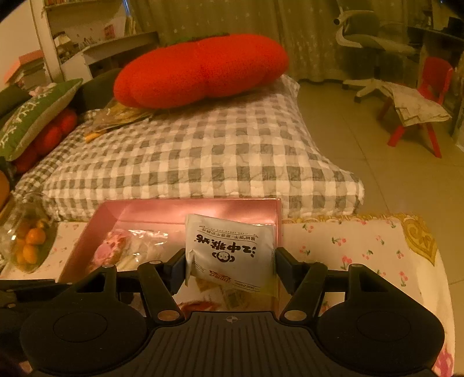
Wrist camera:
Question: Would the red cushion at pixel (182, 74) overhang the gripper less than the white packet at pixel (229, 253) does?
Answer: no

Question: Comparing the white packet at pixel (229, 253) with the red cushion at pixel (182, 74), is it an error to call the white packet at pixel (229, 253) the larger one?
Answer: yes

